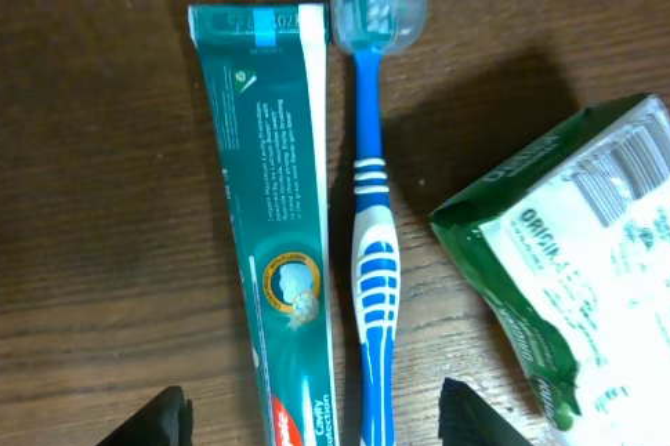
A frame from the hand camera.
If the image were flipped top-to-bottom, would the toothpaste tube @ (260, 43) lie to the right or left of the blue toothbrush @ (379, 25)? left
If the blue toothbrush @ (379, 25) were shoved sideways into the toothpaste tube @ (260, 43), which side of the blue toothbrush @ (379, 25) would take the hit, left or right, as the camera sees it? left
